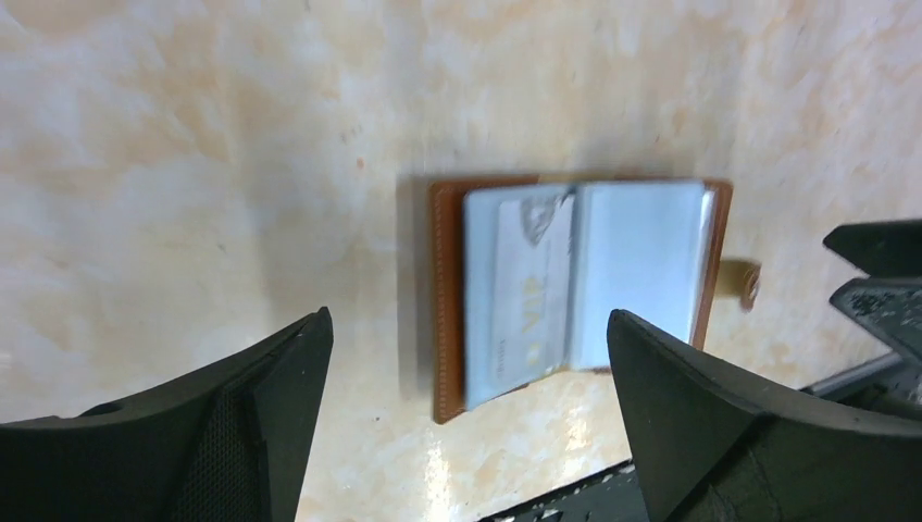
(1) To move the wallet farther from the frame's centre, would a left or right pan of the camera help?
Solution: left
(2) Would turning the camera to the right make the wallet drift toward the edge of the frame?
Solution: no
